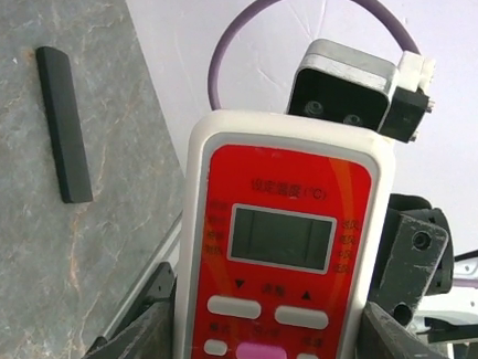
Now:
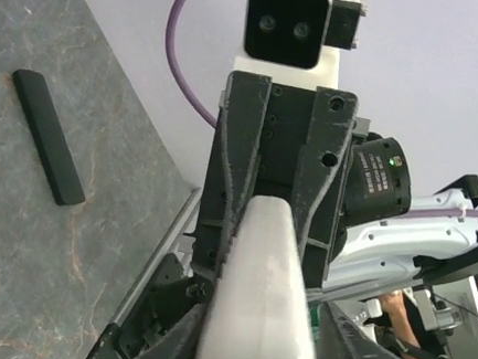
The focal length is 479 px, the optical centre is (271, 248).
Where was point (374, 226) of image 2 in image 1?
hidden
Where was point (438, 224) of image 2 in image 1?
[464, 295]
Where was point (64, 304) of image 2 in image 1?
[56, 315]
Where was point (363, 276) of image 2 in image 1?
hidden
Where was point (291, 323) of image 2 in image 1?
moved
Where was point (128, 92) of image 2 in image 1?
[146, 82]
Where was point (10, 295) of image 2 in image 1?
[3, 304]
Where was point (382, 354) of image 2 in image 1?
on the gripper
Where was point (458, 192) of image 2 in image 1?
out of view
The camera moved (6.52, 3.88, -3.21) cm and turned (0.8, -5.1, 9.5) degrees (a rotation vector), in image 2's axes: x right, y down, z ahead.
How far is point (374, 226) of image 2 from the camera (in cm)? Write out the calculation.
Same point in image 1: hidden, so can't triangulate
Depth ≈ 42.8 cm
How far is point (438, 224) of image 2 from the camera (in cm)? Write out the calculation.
Same point in image 1: (464, 295)
Lens distortion: small
Without the rotation = (464, 295) rotated by (-0.8, 5.1, -9.5) degrees = (522, 266)
Shift in x = 522 - 438 = 84 px
Pixels from centre = 522 - 271 = 251 px
Depth = (focal length * move right - pixels from centre * move ahead) / shift = (479 * 6.52 - 251 * (-3.21)) / 84 = (3123.08 - (-805.71)) / 84 = 3928.79 / 84 = 46.8 cm
